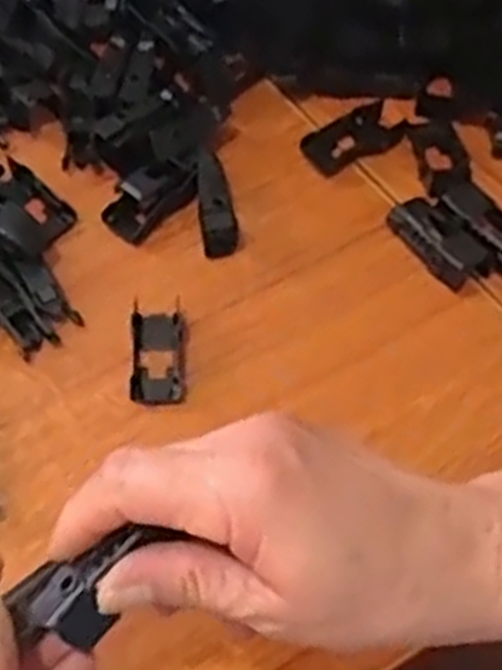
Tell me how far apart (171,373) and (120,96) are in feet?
0.569

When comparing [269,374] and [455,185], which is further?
[455,185]

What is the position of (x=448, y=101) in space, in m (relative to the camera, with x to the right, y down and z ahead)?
(0.107, -0.127, 0.591)

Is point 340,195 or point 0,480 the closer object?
point 0,480

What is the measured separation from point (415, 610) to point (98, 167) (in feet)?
1.096

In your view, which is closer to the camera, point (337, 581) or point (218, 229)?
point (337, 581)

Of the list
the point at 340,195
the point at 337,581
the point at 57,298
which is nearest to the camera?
the point at 337,581

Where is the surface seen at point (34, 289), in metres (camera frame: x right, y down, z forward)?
(-0.105, -0.022, 0.495)

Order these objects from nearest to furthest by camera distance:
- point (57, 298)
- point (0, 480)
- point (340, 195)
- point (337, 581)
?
1. point (337, 581)
2. point (0, 480)
3. point (57, 298)
4. point (340, 195)

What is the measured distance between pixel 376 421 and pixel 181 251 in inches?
5.31

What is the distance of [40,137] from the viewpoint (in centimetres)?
56.8

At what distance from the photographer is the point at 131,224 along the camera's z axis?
53.3 cm

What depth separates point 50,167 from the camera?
55.8cm

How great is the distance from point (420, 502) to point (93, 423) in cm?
19.0

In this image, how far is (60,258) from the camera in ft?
1.712

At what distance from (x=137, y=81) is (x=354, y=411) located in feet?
0.738

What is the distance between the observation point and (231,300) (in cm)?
50.5

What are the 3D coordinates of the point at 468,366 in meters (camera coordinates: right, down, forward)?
(0.100, 0.015, 0.488)

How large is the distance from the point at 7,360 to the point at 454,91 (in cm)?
29.2

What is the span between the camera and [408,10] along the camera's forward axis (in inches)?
22.58

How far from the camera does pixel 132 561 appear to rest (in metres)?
0.320

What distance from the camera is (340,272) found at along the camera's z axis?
524mm

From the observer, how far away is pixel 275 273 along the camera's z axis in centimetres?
51.9
